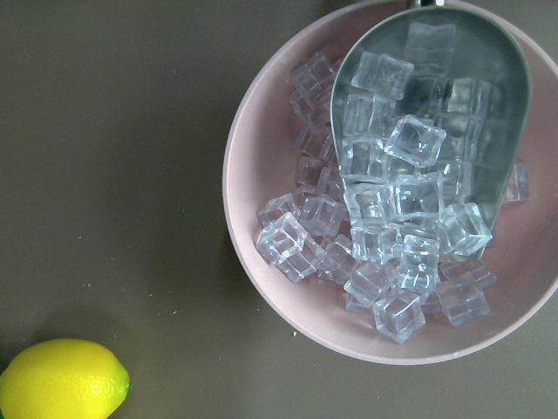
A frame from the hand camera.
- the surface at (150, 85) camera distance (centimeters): 32.1
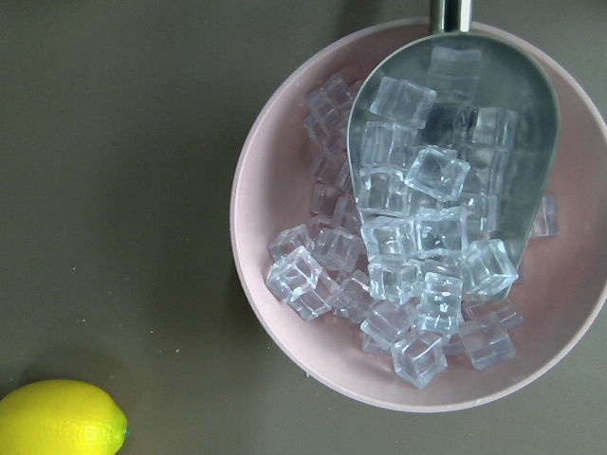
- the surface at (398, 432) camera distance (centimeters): 33.5
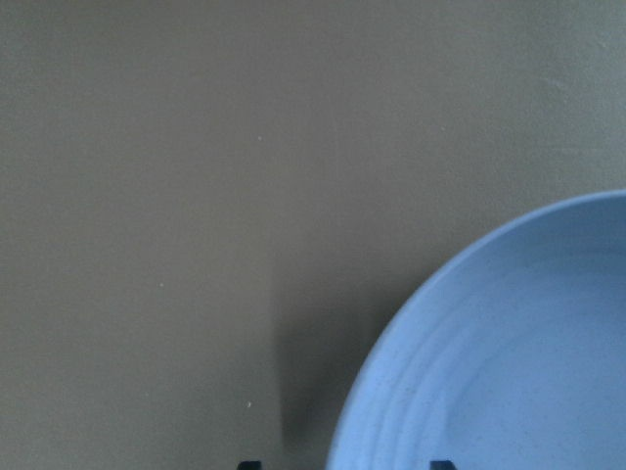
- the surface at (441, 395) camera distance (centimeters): 17.0
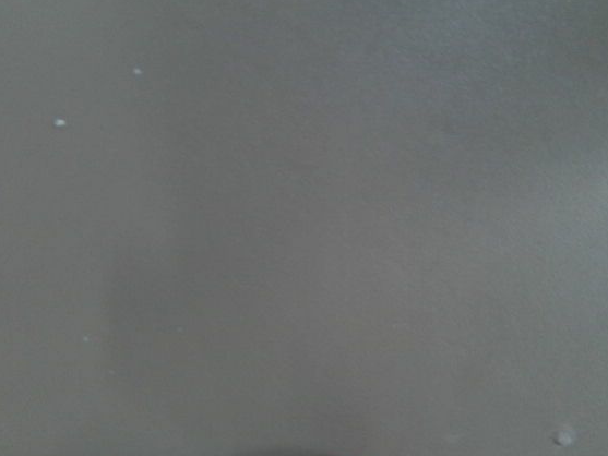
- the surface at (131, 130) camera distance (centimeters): 17.1
